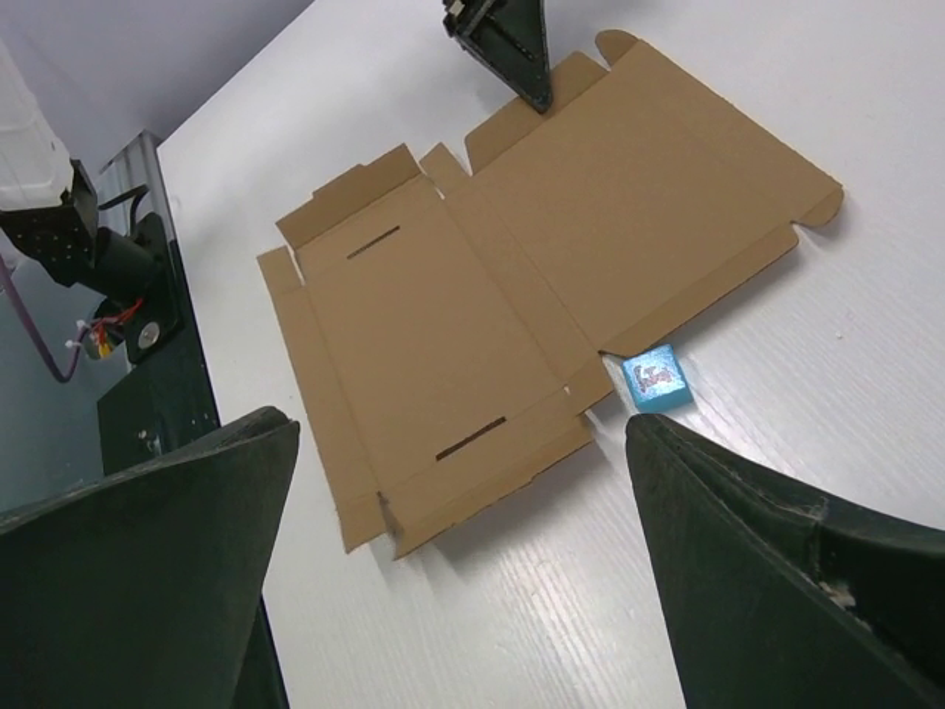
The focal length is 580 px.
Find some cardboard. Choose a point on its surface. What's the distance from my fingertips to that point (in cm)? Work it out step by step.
Where the fingertips would meet: pixel (458, 422), depth ≈ 14.9 cm
Cardboard: pixel (451, 309), depth ≈ 40.8 cm
Ahead = object depth - fingertip depth = 40.8 - 14.9 = 25.9 cm
Right of the fingertips ≈ -1.0 cm
Down from the fingertips ≈ -4.7 cm
Total distance = √(ahead² + right² + down²) = √(25.9² + (-1.0)² + (-4.7)²) = 26.3 cm
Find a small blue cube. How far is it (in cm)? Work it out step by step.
Pixel: (654, 375)
Edges: (646, 353), (667, 410)
Size in pixels = √((667 - 646)² + (410 - 353)²) = 61 px
Physical size ≈ 3.2 cm
Distance from the camera = focal length × physical size / size in pixels = 580 × 3.2 / 61 = 30.4 cm
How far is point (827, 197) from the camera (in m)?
0.32
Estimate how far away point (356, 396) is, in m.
0.41
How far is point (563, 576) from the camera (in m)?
0.31
